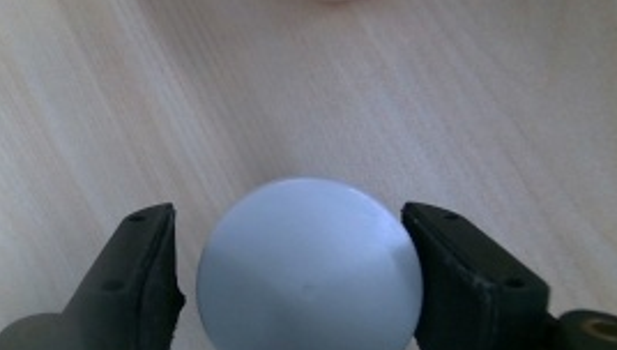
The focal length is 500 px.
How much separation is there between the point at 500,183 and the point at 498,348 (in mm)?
82

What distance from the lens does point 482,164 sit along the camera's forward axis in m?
0.15

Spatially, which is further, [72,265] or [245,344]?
[72,265]

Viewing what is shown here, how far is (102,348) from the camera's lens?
6.7cm

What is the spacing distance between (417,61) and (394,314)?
3.29 inches

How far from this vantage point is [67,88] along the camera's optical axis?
139 millimetres

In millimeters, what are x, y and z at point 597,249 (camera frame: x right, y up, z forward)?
(80, -21, 150)

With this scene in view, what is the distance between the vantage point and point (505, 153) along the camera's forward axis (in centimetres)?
14.8

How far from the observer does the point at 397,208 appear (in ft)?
0.48

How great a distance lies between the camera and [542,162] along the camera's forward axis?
149 millimetres

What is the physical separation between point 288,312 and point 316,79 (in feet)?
0.26

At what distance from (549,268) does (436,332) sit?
0.253ft

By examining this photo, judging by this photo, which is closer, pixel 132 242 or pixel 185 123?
pixel 132 242

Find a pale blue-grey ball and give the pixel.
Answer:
(309, 286)

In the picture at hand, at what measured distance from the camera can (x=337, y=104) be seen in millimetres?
145

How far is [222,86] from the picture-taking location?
0.14m

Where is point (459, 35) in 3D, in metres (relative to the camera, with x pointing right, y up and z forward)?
(0.041, 0.038, 0.148)
